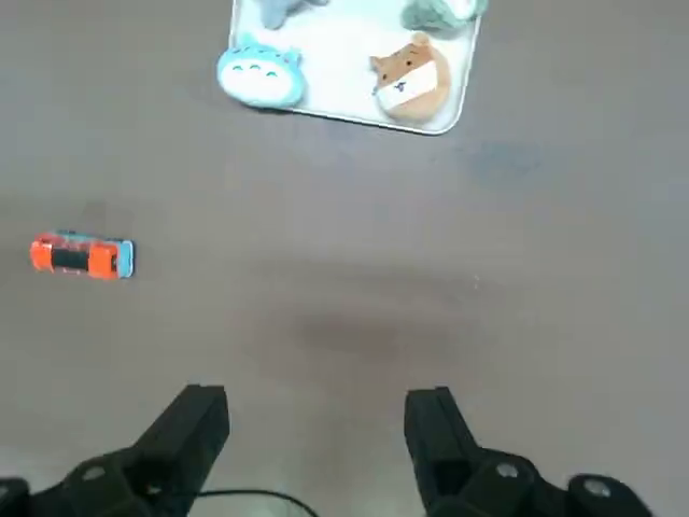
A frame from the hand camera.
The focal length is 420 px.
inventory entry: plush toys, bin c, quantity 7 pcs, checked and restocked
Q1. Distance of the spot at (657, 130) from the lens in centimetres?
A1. 53.2

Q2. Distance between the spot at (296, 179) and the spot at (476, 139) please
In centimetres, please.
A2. 24.3

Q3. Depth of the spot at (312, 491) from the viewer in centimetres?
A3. 65.1

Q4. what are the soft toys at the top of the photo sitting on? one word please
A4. tray

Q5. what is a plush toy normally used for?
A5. it's normally used for playing with or cuddling.

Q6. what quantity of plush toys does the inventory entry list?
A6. 7 pcs

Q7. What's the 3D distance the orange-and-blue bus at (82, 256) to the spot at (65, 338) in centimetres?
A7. 16.4

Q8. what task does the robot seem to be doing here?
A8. sorting or picking up toys

